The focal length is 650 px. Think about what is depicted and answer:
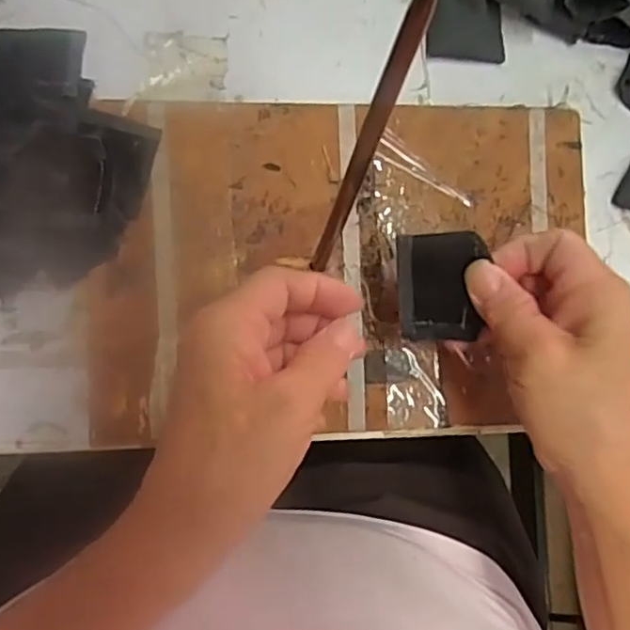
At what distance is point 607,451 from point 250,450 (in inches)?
5.69

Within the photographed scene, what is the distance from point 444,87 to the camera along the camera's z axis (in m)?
0.38

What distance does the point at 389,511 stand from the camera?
40.5 cm

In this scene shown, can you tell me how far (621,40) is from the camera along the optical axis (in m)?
0.39

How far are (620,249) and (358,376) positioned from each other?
17.5 centimetres

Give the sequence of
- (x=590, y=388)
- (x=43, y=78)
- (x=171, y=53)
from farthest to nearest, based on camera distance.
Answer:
(x=171, y=53) > (x=43, y=78) > (x=590, y=388)

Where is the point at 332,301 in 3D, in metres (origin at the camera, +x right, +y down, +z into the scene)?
(0.007, -0.006, 0.272)

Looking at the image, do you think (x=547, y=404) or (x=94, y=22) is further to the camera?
(x=94, y=22)

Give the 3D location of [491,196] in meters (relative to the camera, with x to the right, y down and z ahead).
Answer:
(0.098, -0.066, 0.362)

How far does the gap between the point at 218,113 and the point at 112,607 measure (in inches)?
9.80

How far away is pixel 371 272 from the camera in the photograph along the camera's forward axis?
35.1 cm

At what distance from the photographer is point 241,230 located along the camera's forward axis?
1.134 feet

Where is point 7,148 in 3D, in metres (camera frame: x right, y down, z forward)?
(-0.150, -0.081, 0.322)

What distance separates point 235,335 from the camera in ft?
0.75

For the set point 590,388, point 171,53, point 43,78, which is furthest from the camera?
point 171,53

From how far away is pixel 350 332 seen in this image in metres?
0.26

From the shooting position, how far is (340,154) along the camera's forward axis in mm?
356

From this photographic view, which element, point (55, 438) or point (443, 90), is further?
point (443, 90)

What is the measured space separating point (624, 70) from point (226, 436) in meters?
0.33

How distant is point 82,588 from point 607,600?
0.21 metres

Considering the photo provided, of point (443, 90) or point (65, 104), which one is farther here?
point (443, 90)

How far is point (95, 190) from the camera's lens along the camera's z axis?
33.1 cm

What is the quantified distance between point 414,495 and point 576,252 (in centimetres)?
21.1
